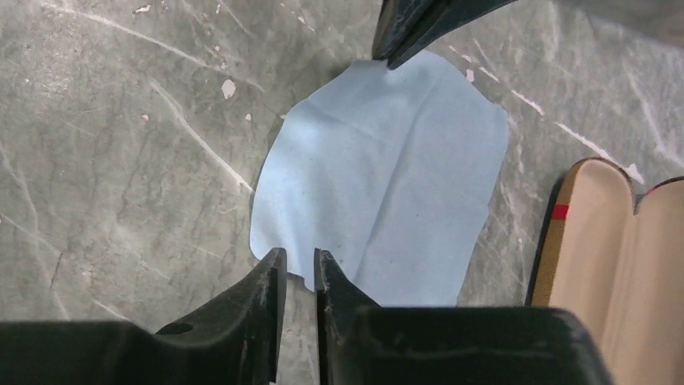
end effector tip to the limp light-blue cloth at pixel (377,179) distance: 7.4 centimeters.
